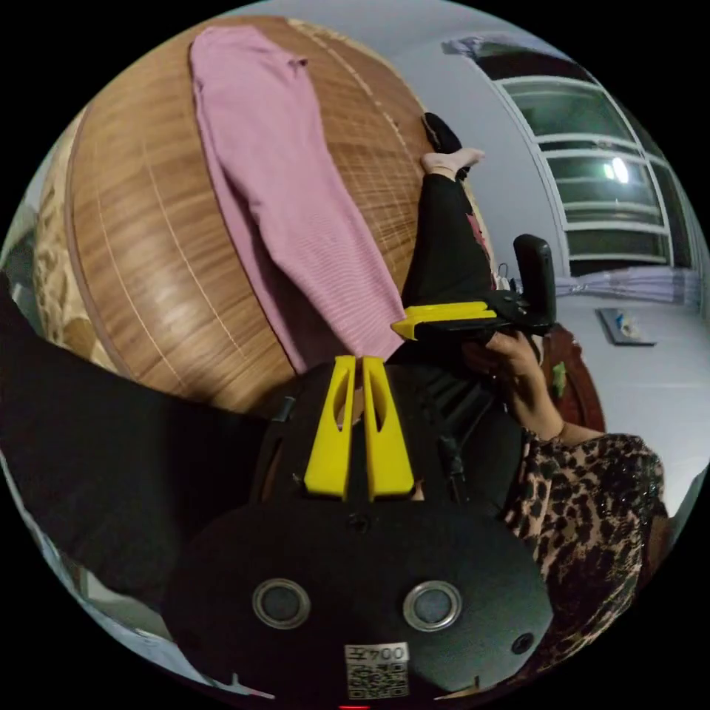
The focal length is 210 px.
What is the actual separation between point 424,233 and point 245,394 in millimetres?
644

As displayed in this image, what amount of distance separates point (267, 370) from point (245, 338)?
0.06 m

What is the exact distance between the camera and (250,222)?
0.25 meters

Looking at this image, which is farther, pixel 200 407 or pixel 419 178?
pixel 419 178

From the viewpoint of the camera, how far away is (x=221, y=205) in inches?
8.50

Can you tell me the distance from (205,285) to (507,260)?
285.5 centimetres

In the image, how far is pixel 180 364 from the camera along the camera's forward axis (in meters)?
0.21

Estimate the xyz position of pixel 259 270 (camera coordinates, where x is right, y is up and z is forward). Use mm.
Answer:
(-145, 136, 273)

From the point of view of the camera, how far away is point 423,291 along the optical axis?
0.48 metres

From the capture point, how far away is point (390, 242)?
0.50 meters

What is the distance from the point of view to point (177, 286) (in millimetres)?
199

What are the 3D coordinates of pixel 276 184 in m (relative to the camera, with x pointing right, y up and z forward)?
(-0.128, 0.283, 0.248)

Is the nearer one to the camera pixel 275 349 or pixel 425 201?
pixel 275 349

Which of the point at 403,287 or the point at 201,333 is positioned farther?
the point at 403,287

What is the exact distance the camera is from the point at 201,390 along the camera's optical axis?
0.23m

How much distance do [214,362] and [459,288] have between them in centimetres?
53.2

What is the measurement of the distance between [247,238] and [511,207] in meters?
2.74

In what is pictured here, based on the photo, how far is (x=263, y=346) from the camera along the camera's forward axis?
29.5 centimetres

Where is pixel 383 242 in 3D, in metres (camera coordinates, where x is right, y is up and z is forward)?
(0.066, 0.302, 0.480)

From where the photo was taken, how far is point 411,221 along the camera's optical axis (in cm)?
57.7

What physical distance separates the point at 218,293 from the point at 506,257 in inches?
111.30
